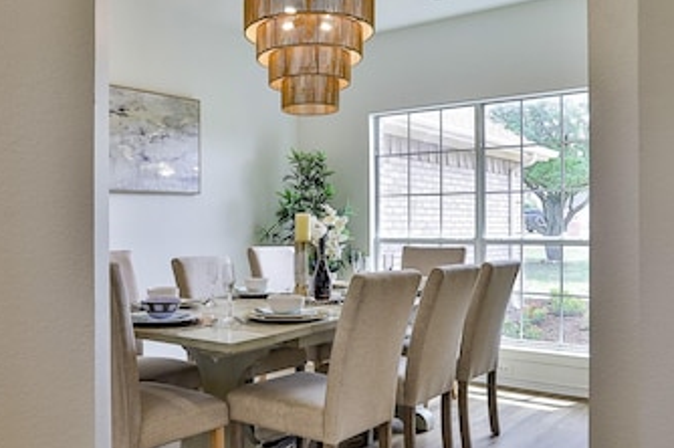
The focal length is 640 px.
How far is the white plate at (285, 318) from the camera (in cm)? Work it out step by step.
Endpoints: (248, 316), (324, 316)
Physical size ~ 30.7 cm
Size in the image = 324 - 248 = 76 px
Distance from the camera = focal length * physical size / size in the image = 640 * 30.7 / 76 = 258.5 cm
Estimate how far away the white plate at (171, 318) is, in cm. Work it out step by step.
Endpoints: (131, 319), (201, 318)
Physical size ~ 27.7 cm
Size in the image = sqrt((201 - 131)**2 + (319 - 318)**2) = 70 px
Distance from the camera = focal length * physical size / size in the image = 640 * 27.7 / 70 = 253.3 cm
